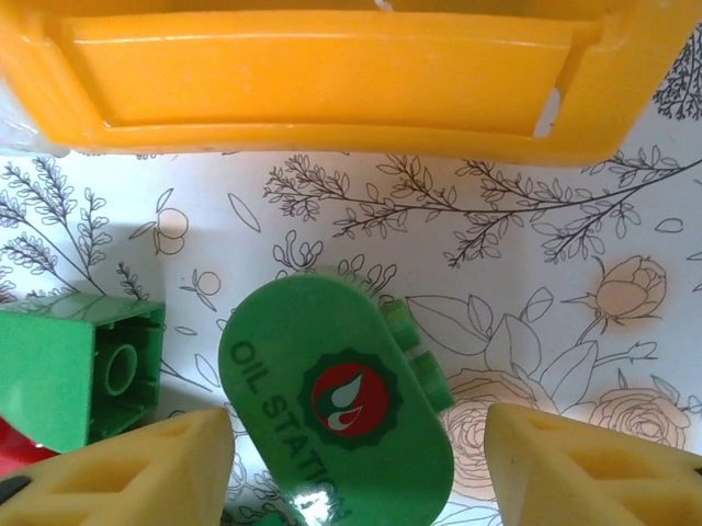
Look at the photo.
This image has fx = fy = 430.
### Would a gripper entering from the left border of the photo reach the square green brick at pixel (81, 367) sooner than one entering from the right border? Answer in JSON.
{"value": "yes"}

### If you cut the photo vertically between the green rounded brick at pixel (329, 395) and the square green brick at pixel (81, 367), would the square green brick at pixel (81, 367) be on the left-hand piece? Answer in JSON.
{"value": "yes"}

